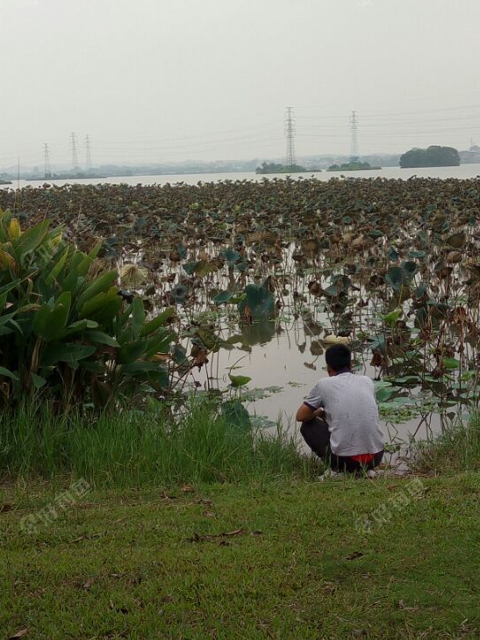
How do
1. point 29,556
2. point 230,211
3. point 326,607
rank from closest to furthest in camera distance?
point 326,607
point 29,556
point 230,211

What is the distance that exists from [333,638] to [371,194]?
75.5 feet

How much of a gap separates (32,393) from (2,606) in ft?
8.01

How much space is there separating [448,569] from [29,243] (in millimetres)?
3820

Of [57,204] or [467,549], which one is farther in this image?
[57,204]

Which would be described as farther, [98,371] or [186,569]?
[98,371]

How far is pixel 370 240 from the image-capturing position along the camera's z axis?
13324mm

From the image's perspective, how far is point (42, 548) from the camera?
12.4 feet

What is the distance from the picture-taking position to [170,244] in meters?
14.8

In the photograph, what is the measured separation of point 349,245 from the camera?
1177cm

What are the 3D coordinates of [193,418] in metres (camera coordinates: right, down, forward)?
(-0.30, 0.64, 5.39)

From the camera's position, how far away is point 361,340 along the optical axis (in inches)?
338

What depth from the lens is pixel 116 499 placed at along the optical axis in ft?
14.8

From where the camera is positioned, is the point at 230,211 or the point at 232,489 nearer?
the point at 232,489

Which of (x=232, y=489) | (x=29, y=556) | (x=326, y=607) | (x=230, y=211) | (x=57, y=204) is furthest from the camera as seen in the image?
(x=57, y=204)

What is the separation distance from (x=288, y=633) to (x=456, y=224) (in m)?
14.2

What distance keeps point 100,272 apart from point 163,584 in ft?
13.5

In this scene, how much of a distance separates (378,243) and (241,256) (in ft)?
9.61

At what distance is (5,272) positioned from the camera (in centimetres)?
568

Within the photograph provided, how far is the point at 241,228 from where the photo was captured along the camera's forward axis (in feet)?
50.6

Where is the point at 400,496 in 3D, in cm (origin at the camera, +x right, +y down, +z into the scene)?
(82, 89, 421)

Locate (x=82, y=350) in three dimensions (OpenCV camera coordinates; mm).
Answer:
(-1041, 202, 5499)

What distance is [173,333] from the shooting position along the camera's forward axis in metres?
6.78
